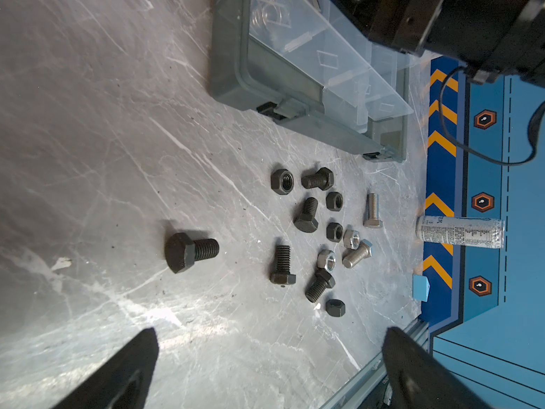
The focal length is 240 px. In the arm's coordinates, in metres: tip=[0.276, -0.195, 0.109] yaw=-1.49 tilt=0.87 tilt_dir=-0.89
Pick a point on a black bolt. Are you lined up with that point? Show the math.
Black bolt: at (190, 251)
Spot straight below the gripper: (170, 284)
Error right in the picture ≈ 0.005 m
Error up in the picture ≈ 0.024 m
Picture right, in the arm's axes = (cos(yaw), sin(yaw)) = (cos(-1.49), sin(-1.49)) = (0.081, -0.997)
Picture up, in the arm's axes = (-sin(yaw), cos(yaw)) = (0.997, 0.081)
Move = error right × picture right + error up × picture up = 0.005 × (0.081, -0.997) + 0.024 × (0.997, 0.081) = (0.024, -0.003) m
Goal = tip + move = (0.276, -0.195) + (0.024, -0.003) = (0.300, -0.198) m
Length of the move = √(0.024² + (-0.003)²) = 0.024 m
Lined up (within 0.02 m)? 0.024 ≥ 0.02, so no
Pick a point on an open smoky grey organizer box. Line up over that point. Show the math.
Open smoky grey organizer box: at (231, 83)
Spot straight below the gripper: (170, 284)
Error right in the picture ≈ 0.025 m
Error up in the picture ≈ 0.123 m
Picture right, in the arm's axes = (cos(yaw), sin(yaw)) = (cos(-1.49), sin(-1.49)) = (0.081, -0.997)
Picture up, in the arm's axes = (-sin(yaw), cos(yaw)) = (0.997, 0.081)
Move = error right × picture right + error up × picture up = 0.025 × (0.081, -0.997) + 0.123 × (0.997, 0.081) = (0.125, -0.015) m
Goal = tip + move = (0.276, -0.195) + (0.125, -0.015) = (0.401, -0.210) m
Length of the move = √(0.125² + (-0.015)²) = 0.126 m
Lined up to begin with (within 0.02 m)? 0.126 ≥ 0.02, so no
